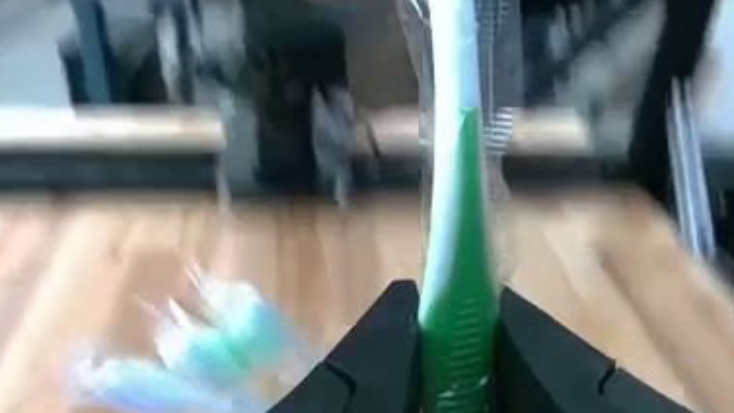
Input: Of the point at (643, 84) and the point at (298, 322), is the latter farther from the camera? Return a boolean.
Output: False
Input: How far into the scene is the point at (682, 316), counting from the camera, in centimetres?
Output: About 47.5cm
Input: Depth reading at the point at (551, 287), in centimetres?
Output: About 50.2cm
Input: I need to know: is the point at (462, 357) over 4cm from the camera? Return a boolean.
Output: True
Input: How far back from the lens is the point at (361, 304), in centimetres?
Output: About 47.6cm
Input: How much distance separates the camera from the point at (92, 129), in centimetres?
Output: About 68.9cm
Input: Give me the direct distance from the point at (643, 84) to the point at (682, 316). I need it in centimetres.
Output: About 23.7cm
